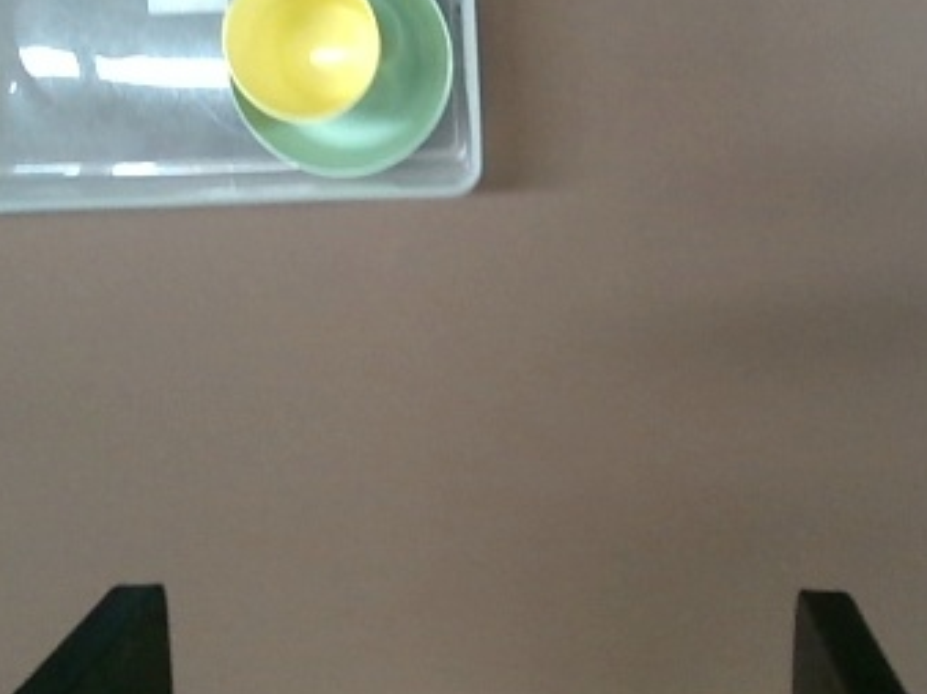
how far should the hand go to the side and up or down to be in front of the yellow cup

Left: 0.109 metres, up: 0.141 metres.

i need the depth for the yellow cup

0.508 metres.

